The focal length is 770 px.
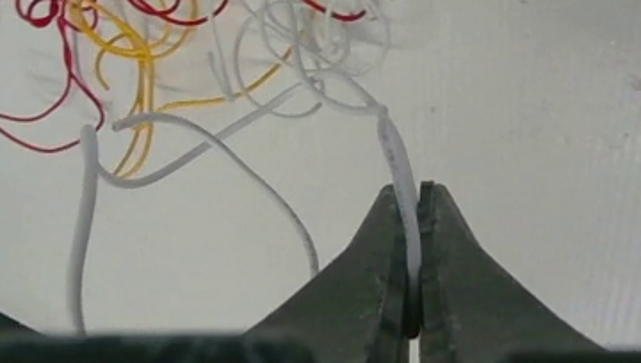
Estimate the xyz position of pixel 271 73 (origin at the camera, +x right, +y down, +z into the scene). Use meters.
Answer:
(-0.019, -0.044, 0.317)

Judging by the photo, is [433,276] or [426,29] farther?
[426,29]

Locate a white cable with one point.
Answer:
(394, 152)

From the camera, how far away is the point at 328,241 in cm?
34.4

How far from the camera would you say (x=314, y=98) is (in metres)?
0.310

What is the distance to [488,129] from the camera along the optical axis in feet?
0.877

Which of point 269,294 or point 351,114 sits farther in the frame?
point 269,294

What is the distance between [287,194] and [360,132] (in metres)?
0.057

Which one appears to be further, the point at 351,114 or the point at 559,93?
the point at 351,114

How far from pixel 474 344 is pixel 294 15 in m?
0.235

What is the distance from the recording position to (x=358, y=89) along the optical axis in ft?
0.964

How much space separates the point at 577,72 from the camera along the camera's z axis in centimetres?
23.7

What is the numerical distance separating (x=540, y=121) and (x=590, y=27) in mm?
39

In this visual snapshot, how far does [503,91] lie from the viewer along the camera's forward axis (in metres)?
0.257

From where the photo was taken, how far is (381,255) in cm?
10.4

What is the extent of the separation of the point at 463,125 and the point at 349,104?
4.9 cm

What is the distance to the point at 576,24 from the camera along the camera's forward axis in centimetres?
23.0

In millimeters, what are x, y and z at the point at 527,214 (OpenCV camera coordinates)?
(76, 12, 274)
